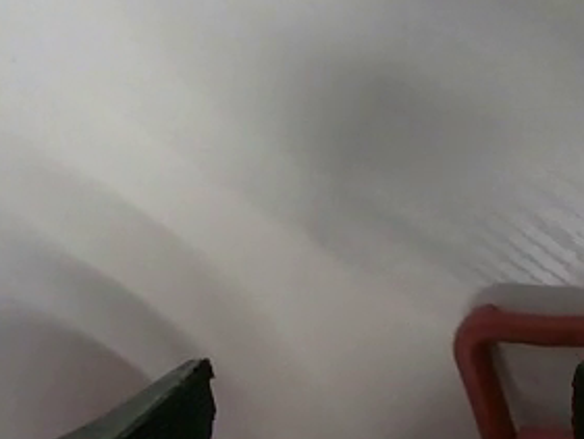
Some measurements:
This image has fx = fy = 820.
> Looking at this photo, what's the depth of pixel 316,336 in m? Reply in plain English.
In this image, the depth of pixel 316,336 is roughly 0.195 metres.
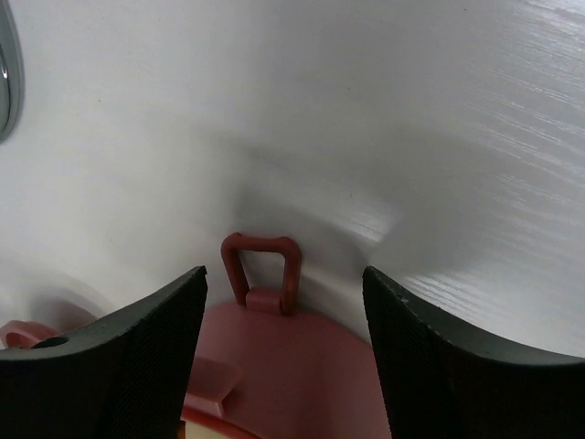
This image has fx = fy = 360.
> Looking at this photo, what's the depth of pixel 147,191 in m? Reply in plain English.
In this image, the depth of pixel 147,191 is roughly 0.177 metres.
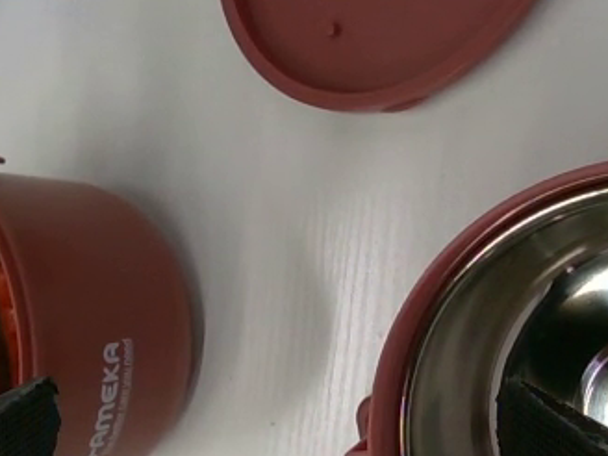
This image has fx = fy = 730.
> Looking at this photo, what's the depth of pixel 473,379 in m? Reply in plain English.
In this image, the depth of pixel 473,379 is roughly 0.220 metres.
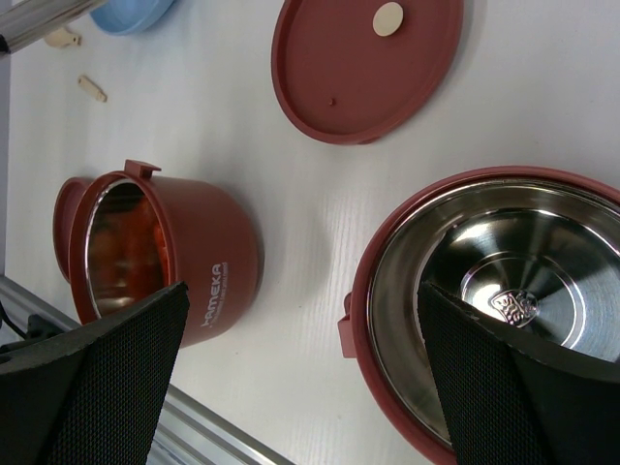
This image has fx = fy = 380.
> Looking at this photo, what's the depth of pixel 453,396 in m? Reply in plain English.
In this image, the depth of pixel 453,396 is roughly 0.113 metres.
